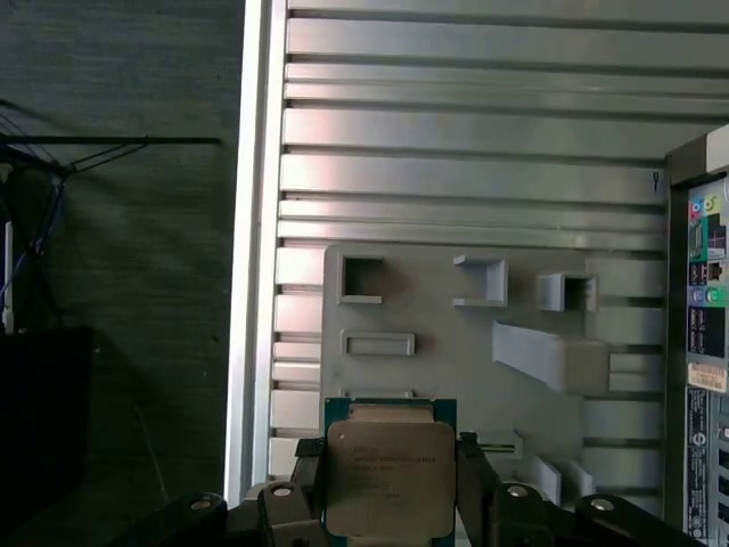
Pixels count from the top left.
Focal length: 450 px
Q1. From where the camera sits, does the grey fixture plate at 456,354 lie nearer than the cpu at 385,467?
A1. No

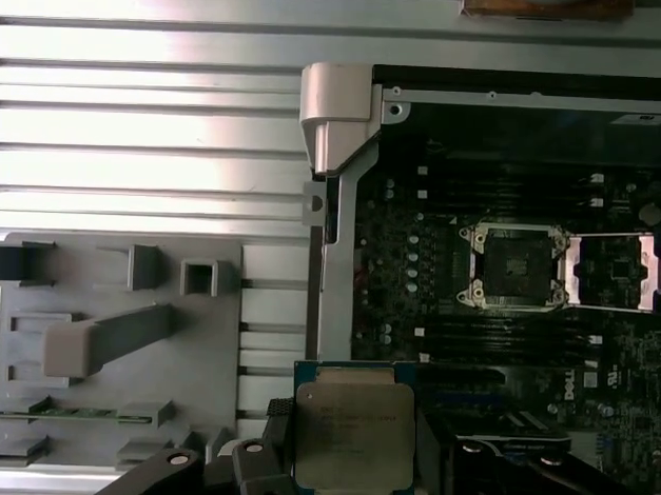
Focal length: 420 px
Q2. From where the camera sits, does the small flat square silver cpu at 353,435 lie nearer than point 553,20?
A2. Yes

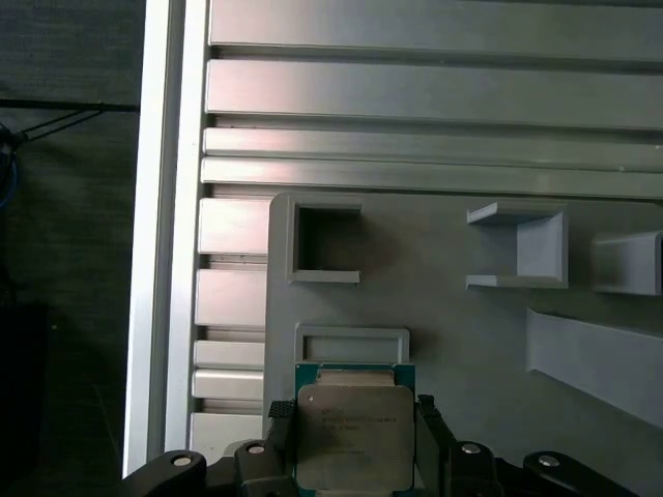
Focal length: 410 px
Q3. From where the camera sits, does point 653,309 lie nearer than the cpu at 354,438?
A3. No

